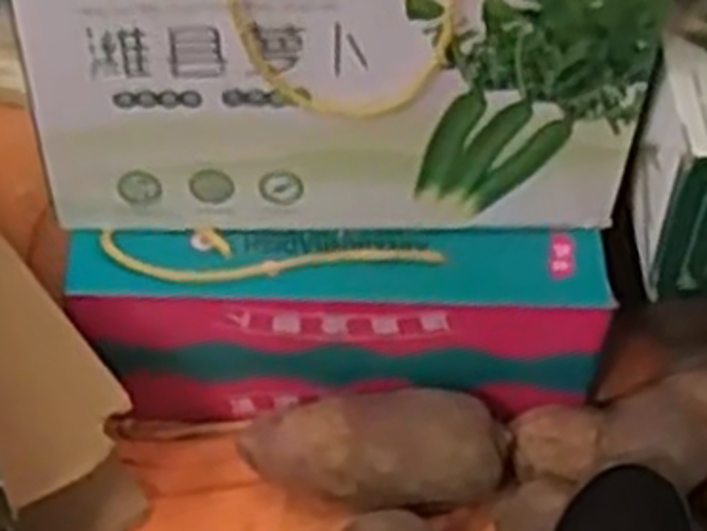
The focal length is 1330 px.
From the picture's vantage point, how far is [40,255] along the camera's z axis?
98.7cm

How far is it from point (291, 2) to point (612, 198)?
0.830 feet

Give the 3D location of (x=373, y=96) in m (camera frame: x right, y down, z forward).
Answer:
(0.011, -0.097, 0.764)

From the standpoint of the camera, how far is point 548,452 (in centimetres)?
86.6

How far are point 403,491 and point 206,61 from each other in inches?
11.46

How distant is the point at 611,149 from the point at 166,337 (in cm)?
29.3

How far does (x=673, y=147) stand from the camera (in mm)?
759

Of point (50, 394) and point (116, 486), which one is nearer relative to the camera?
point (50, 394)

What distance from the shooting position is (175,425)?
0.909 meters

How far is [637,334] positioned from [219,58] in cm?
37.2

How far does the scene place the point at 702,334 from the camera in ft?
3.135

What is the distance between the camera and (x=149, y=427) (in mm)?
913

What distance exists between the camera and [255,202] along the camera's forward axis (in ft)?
2.712

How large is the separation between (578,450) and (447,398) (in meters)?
0.097

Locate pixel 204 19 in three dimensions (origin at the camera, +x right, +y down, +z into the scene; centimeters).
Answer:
(-8.1, -13.3, 71.8)

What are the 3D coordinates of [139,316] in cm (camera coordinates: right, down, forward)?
(-13.3, 3.2, 81.8)

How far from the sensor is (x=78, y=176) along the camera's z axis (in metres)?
0.808

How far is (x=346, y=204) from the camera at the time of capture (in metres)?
0.835

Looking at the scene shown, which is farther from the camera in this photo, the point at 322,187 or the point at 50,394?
the point at 322,187

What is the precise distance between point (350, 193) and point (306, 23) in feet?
0.449

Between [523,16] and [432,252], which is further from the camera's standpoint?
[432,252]
